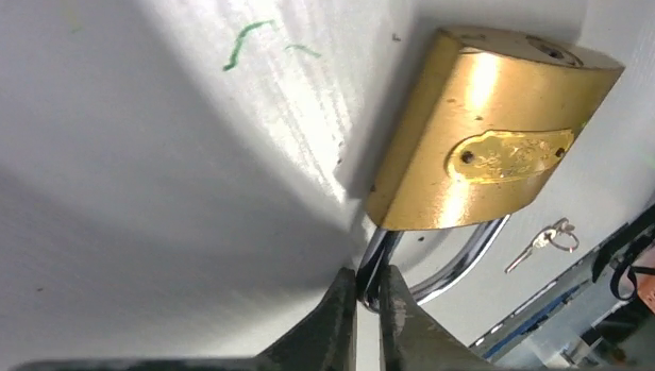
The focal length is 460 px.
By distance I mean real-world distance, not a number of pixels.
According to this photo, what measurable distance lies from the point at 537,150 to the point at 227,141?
0.252 feet

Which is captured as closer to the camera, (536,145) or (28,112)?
(28,112)

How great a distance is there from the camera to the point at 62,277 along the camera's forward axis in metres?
0.088

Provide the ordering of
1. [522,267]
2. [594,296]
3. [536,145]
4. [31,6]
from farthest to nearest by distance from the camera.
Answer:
[594,296] > [522,267] > [536,145] > [31,6]

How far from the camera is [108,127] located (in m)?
0.074

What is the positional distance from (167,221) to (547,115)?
0.088 m

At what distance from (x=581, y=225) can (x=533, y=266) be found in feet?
0.127

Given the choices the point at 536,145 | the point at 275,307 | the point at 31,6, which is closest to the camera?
the point at 31,6

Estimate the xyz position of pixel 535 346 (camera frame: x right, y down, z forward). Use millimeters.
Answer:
(240, 185, 499)

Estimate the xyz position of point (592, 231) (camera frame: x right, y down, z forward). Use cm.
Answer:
(18.2, 3.1, 29.7)

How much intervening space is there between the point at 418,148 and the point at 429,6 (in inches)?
1.13

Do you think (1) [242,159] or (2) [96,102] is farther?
(1) [242,159]

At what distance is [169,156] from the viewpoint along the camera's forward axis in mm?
83

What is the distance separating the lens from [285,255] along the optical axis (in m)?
0.121

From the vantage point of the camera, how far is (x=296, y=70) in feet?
0.279

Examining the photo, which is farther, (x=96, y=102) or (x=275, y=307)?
(x=275, y=307)

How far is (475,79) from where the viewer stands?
0.092 meters

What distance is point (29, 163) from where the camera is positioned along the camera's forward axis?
71 millimetres

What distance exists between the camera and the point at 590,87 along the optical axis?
0.362ft

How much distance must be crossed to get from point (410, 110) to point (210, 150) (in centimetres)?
4.3

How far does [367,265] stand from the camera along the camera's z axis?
134mm

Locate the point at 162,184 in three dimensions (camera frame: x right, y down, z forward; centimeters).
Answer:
(-3.0, 0.0, 8.6)

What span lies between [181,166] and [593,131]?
0.544 feet
